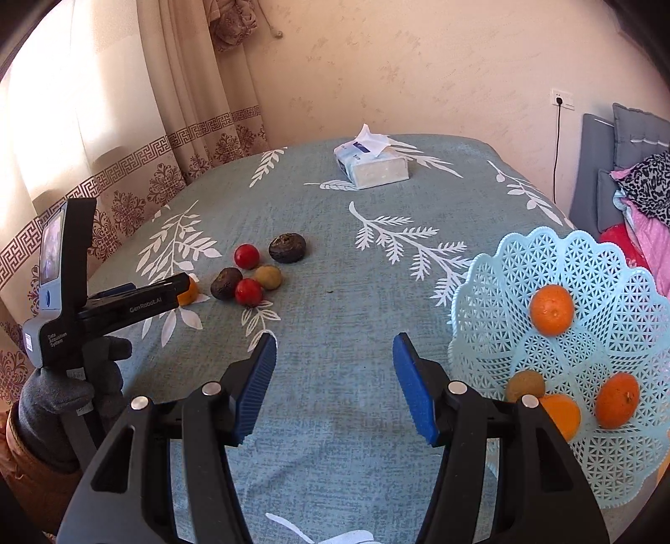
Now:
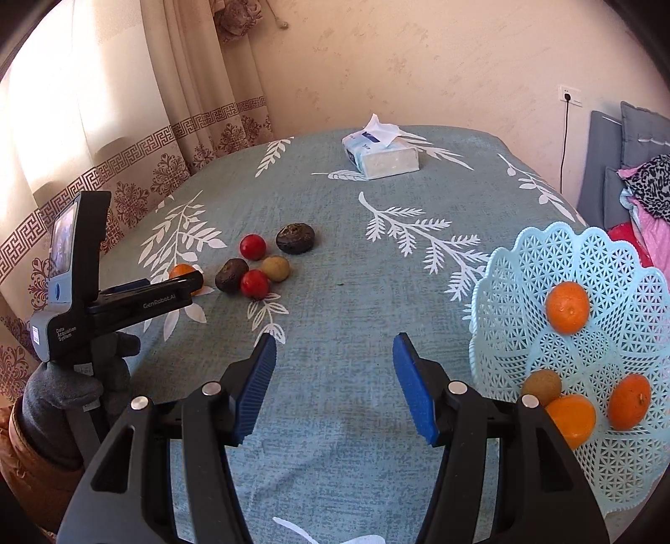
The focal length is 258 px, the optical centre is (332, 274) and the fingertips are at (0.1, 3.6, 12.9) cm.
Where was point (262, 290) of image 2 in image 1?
[256, 297]
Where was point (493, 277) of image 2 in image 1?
[475, 282]
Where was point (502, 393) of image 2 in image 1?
[485, 394]
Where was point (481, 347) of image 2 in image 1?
[462, 349]
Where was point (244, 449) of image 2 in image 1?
[239, 448]
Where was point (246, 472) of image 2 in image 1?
[240, 470]
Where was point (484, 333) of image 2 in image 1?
[466, 336]
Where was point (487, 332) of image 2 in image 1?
[469, 335]
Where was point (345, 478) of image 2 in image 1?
[334, 474]
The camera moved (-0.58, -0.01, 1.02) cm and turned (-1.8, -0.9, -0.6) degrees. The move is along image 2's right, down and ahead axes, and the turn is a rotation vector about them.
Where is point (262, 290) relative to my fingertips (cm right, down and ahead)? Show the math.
In image 1: (256, 297)
Lens distortion: small
With the camera's turn undone = (256, 297) rotated by (1.8, 0.9, 0.6) degrees = (260, 288)
Disparity in x = 260 - 262 = -2 px, too small to triangulate
Depth ≈ 22.6 cm
Right of the camera = (x - centre x) × depth / focal length = (262 - 332) × 22.6 / 258 = -6.1 cm
Down from the camera = (y - centre y) × depth / focal length = (290 - 274) × 22.6 / 258 = 1.4 cm
From the fingertips = (right, down, depth) - fingertips = (-6.1, 1.4, 22.6) - (0.1, 3.6, 12.9) = (-6.2, -2.2, 9.7) cm
Between the fingers? no
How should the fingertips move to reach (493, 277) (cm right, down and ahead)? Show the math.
In image 1: (475, 282)
Lens distortion: too large to triangulate
Depth ≈ 14.3 cm
Right of the camera ≈ 10.5 cm
Down from the camera ≈ 0.2 cm
From the fingertips = (right, down, depth) - fingertips = (10.5, 0.2, 14.3) - (0.1, 3.6, 12.9) = (10.4, -3.4, 1.4) cm
Between the fingers? no
